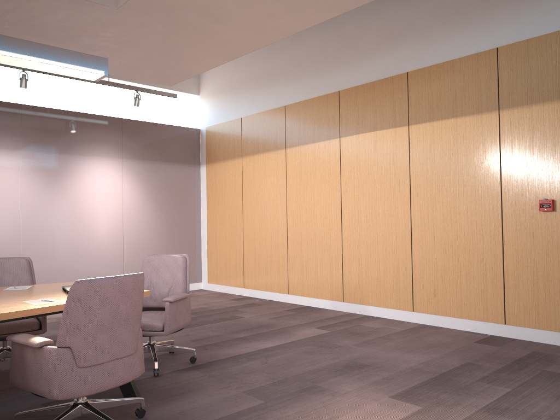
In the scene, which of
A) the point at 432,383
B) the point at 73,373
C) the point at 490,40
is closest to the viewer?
the point at 73,373

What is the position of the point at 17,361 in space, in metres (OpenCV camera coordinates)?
(-1.48, 0.85, 2.72)

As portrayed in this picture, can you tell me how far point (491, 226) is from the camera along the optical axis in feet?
16.9

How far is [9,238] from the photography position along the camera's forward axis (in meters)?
6.96

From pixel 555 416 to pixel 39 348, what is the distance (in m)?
3.08

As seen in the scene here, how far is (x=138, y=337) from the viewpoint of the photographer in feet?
9.52

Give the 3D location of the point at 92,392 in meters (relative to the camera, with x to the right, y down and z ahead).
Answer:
(-1.01, 0.98, 2.60)

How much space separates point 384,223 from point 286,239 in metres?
1.81

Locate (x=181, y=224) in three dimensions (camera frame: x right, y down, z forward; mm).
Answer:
(-1803, 266, 8909)

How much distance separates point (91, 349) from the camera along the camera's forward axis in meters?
2.61

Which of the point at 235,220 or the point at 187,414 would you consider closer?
the point at 187,414

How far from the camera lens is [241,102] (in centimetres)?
831

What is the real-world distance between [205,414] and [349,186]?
4.06 meters

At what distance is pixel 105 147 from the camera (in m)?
7.97

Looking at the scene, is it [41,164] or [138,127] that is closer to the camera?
[41,164]

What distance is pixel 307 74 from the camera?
23.5 ft

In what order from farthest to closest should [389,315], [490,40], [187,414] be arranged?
[389,315]
[490,40]
[187,414]

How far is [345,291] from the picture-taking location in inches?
260

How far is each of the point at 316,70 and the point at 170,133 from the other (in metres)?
3.14

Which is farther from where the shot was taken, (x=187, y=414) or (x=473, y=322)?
(x=473, y=322)

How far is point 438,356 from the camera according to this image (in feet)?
14.4

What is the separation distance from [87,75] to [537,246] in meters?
4.42

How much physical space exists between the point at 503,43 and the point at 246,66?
170 inches
